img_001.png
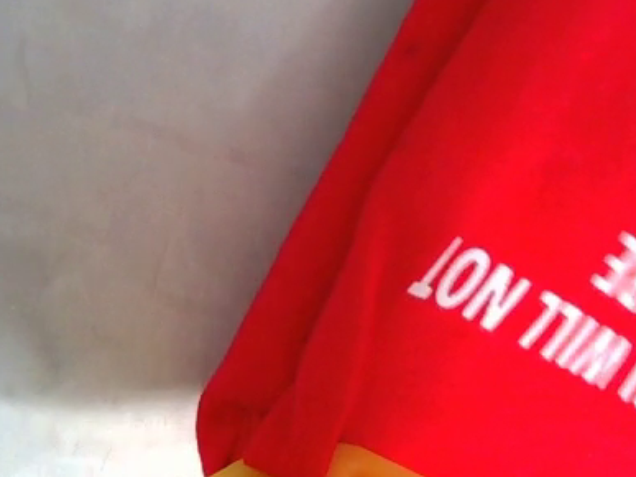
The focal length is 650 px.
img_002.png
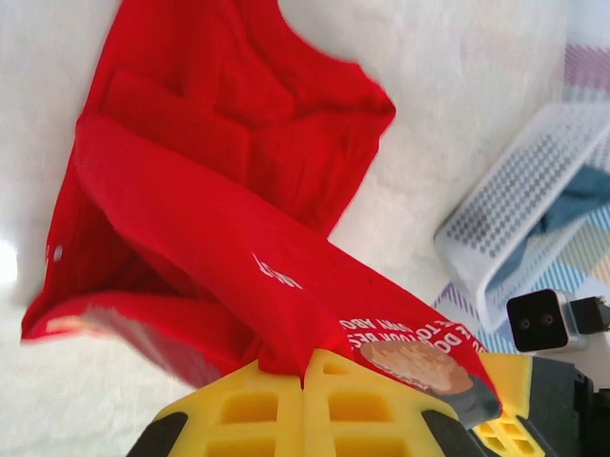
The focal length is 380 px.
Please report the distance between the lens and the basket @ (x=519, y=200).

Around 48.3cm

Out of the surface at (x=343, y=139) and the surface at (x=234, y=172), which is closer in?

The surface at (x=234, y=172)

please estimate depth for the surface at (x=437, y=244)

Around 54.1cm

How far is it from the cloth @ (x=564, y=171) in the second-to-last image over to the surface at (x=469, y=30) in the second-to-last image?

Around 2.5cm

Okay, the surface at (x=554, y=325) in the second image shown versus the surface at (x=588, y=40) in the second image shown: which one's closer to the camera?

The surface at (x=554, y=325) in the second image shown

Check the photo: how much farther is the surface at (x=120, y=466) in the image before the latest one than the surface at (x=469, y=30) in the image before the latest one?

Around 2.2cm

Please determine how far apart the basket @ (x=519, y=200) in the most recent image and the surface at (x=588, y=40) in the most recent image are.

Around 24.6cm

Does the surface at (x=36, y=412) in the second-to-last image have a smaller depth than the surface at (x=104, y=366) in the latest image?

Yes

